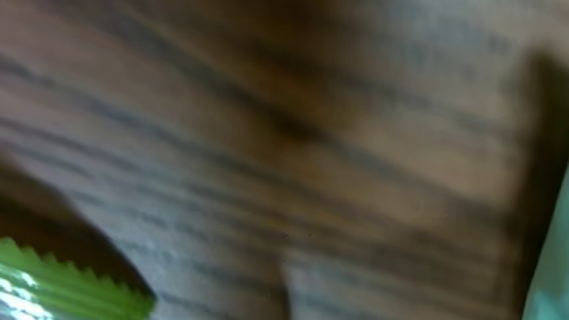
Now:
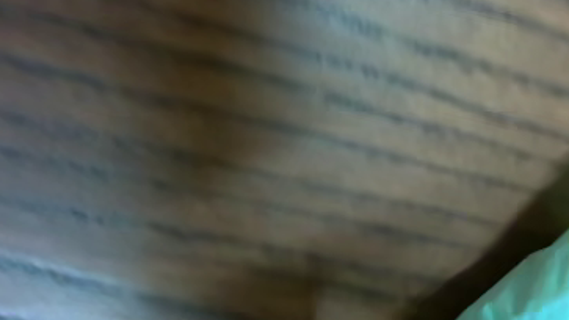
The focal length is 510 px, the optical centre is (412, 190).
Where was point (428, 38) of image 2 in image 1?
out of view
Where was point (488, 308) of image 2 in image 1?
moved
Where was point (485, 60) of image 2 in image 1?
out of view
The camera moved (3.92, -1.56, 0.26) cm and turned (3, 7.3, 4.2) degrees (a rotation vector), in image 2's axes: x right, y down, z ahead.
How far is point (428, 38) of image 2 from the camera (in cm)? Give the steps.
Match in image 1: out of view, so can't triangulate
Depth by eye ≈ 9.6 cm
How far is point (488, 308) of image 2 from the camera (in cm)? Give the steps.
Match in image 1: it moved, so can't triangulate
Depth by eye ≈ 10.8 cm
